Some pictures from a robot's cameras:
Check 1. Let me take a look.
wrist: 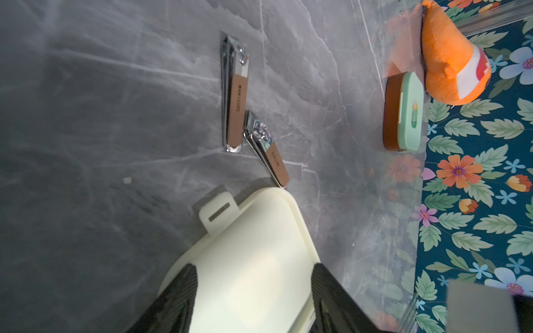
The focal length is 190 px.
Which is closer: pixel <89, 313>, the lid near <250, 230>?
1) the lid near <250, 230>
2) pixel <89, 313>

2

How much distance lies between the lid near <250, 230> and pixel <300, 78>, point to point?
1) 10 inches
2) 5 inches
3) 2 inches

2

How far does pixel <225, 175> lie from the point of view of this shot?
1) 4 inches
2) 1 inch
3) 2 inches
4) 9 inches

1

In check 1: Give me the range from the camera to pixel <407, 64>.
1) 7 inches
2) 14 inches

2

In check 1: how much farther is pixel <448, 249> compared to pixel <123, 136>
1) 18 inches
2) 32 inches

1

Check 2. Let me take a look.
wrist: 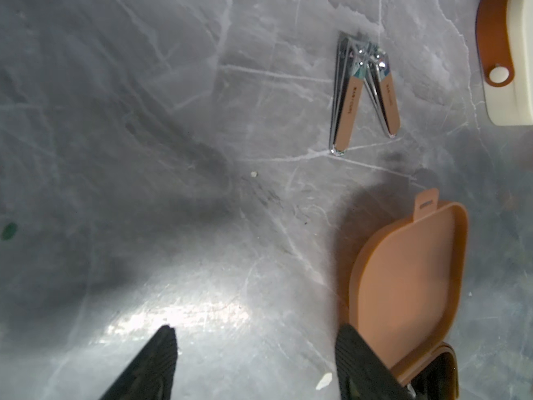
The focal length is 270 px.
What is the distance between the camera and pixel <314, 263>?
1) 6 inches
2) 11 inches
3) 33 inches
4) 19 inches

1

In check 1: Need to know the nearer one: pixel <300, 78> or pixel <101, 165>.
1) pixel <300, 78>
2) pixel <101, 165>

2

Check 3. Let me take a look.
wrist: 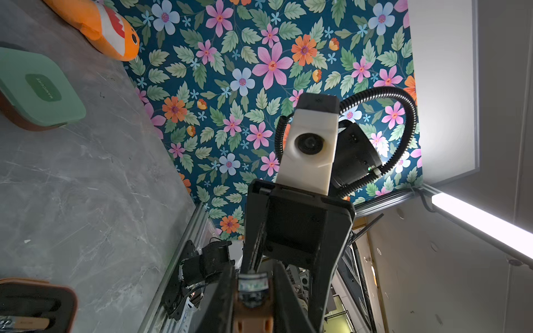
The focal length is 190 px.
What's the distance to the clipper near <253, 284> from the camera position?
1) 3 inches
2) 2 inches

1

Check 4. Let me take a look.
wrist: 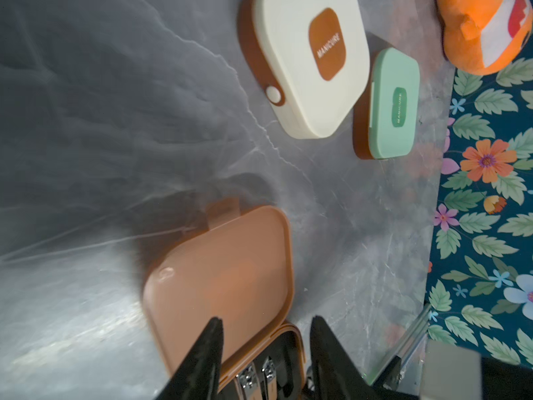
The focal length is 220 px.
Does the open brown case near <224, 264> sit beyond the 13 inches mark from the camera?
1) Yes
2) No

2

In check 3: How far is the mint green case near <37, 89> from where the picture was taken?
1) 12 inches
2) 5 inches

1

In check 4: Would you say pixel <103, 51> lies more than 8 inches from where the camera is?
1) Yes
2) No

2

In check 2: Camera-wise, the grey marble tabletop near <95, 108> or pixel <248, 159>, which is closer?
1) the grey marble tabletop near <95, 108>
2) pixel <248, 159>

1

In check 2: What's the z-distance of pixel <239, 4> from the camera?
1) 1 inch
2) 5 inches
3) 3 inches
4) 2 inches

2

